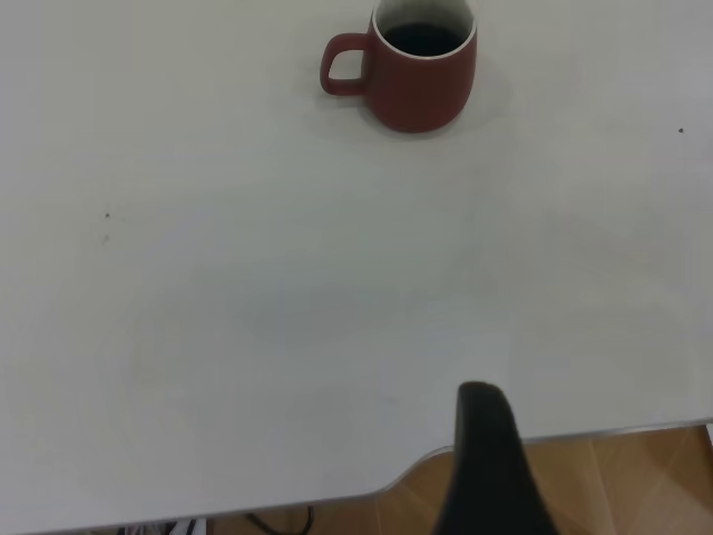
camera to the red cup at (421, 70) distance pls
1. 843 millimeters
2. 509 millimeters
2. 509 millimeters
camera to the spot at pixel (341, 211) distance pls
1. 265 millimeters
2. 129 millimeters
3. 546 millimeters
3. 546 millimeters
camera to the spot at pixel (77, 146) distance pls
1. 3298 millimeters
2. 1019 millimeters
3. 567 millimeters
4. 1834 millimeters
3. 567 millimeters
